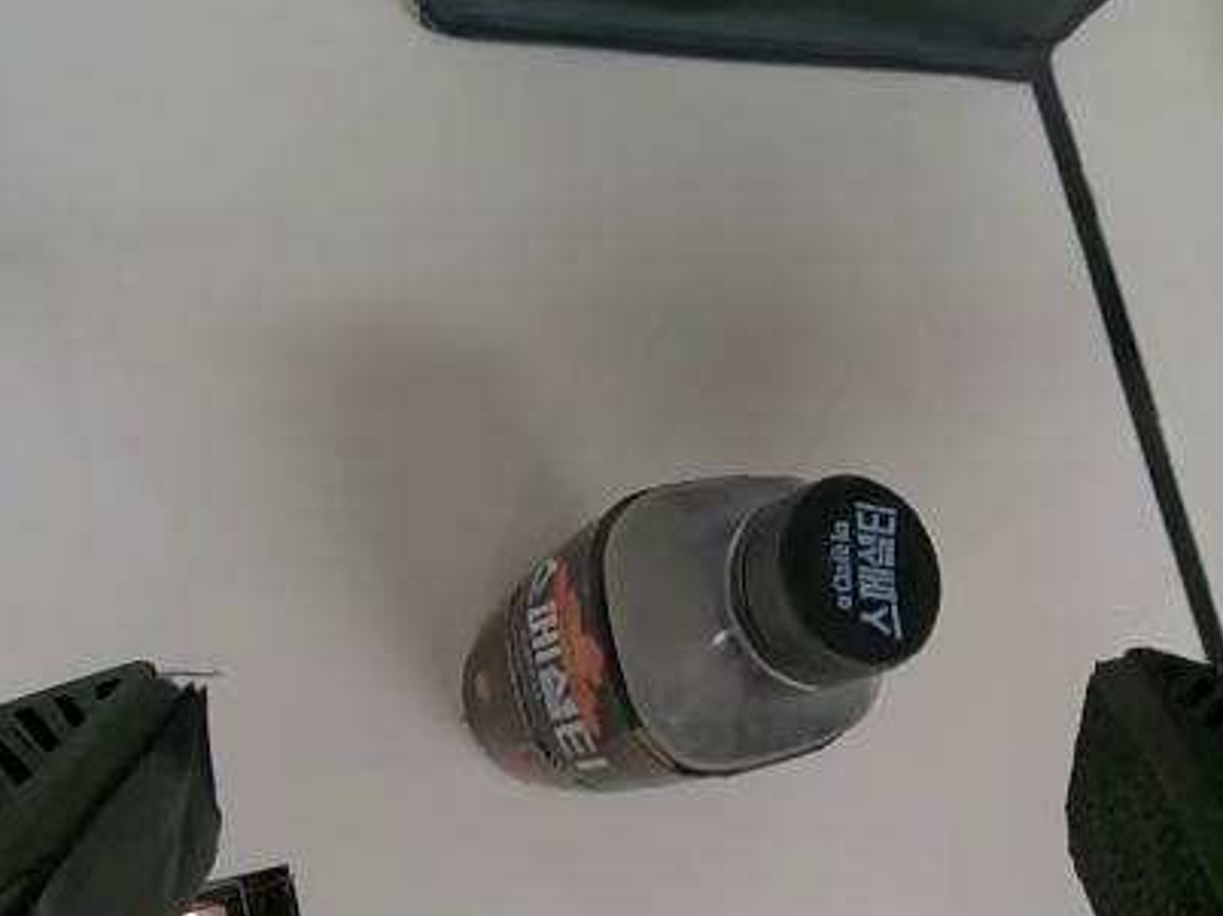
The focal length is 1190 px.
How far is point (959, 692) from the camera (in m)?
0.448
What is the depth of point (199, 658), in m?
0.321
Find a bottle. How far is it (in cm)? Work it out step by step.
Position in the image: (719, 622)
Edge pixels: (680, 486), (720, 775)
Size in the image = sqrt((720 - 680)**2 + (775 - 486)**2) = 292 px
Actual size ~ 6.4 cm
Distance from the camera = focal length * actual size / size in the image = 1190 * 6.4 / 292 = 26.1 cm
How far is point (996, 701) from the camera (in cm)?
45.6
